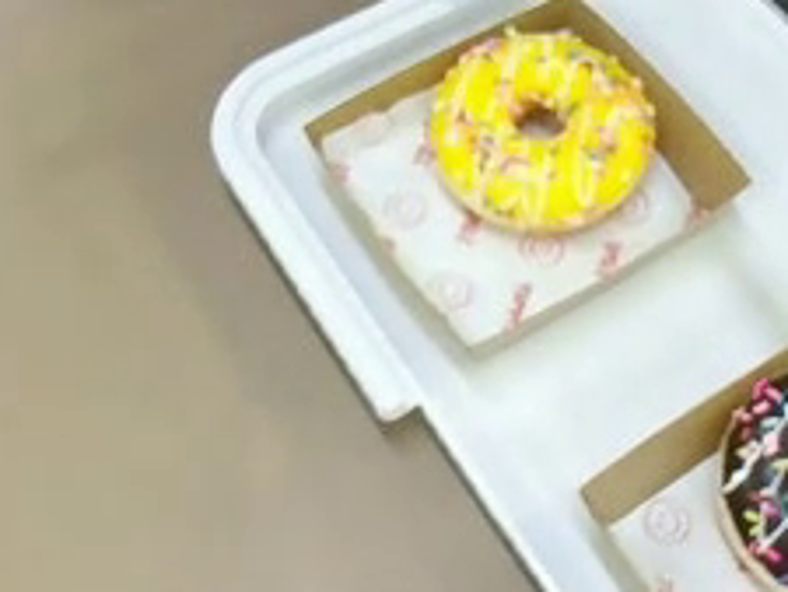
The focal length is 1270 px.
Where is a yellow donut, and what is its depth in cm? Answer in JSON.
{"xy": [541, 127], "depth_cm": 52.6}
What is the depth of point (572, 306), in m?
0.52
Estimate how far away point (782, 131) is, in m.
0.56
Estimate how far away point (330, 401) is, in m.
0.50
